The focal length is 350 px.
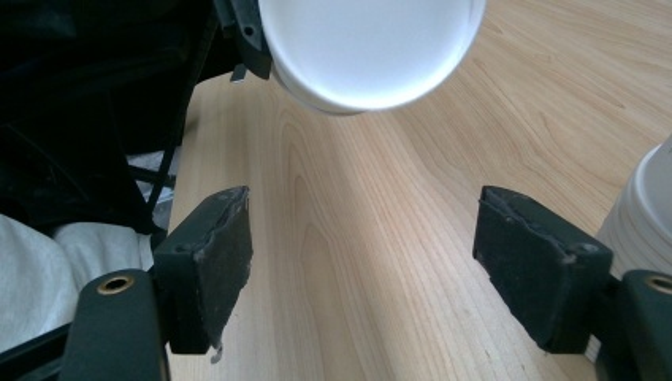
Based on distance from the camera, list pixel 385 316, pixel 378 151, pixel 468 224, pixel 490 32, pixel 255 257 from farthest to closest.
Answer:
pixel 490 32
pixel 378 151
pixel 255 257
pixel 468 224
pixel 385 316

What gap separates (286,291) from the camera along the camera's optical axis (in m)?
0.244

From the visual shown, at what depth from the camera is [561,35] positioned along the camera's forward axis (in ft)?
1.264

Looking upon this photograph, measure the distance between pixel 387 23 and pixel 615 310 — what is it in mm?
78

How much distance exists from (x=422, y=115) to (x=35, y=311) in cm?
35.6

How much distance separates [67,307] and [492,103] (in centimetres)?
39.5

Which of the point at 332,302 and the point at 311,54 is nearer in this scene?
the point at 311,54

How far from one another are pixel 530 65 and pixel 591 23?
109 millimetres

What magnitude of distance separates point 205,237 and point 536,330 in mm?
74

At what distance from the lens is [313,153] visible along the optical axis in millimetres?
340

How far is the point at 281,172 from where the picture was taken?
331mm

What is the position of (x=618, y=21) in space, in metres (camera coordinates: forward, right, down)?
(0.379, 0.314, -0.187)

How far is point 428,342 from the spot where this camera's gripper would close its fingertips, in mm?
129

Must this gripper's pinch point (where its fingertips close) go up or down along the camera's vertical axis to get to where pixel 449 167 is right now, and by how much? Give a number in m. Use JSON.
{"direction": "up", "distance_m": 0.026}

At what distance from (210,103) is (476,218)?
0.363 meters

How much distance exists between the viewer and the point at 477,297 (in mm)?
212

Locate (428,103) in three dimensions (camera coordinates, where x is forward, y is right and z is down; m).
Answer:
(0.353, 0.096, -0.088)

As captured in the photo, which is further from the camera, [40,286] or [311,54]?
[40,286]

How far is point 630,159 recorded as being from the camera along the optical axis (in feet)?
0.836

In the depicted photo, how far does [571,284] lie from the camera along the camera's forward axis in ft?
0.215

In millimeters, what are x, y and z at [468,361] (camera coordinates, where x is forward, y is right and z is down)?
(190, 74, 95)

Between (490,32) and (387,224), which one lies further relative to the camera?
(490,32)

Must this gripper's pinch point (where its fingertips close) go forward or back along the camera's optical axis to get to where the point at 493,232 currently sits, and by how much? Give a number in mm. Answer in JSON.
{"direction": "back", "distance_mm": 23}

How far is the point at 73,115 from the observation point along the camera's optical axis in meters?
0.386

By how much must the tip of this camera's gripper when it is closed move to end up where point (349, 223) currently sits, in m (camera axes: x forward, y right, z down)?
(0.160, 0.002, 0.019)

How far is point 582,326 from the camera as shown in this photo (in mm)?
69

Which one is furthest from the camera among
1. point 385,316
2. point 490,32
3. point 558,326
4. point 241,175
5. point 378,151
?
point 490,32
